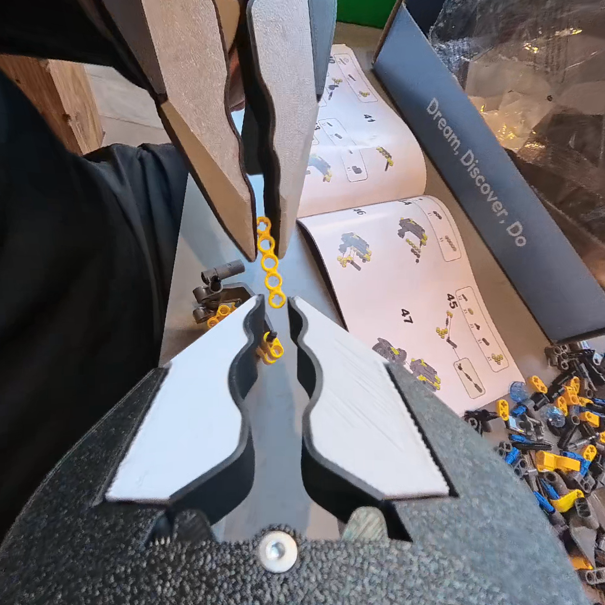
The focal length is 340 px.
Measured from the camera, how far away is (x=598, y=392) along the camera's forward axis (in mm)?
285

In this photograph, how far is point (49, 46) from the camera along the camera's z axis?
0.29 m

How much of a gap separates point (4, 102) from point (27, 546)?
0.23 meters

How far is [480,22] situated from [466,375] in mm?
284

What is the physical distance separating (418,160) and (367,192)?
0.06 metres

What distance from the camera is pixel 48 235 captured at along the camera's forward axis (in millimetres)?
177

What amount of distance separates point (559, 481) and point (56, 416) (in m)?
0.33

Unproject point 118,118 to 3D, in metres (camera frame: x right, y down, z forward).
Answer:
(-0.587, -0.572, 1.095)

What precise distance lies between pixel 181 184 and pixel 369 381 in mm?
312

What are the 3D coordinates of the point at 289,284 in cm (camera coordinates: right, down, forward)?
(-1.1, -1.2, 24.9)

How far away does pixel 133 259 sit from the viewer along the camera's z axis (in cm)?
24.7

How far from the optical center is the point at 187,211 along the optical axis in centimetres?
24.8

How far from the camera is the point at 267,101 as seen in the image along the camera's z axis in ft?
0.46

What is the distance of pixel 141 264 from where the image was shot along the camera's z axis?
257 mm

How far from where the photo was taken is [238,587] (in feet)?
0.14

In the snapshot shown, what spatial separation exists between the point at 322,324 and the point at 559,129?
29.6cm

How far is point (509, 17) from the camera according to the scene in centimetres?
30.0

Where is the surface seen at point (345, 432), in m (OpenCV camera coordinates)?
(0.009, 0.030, 0.074)
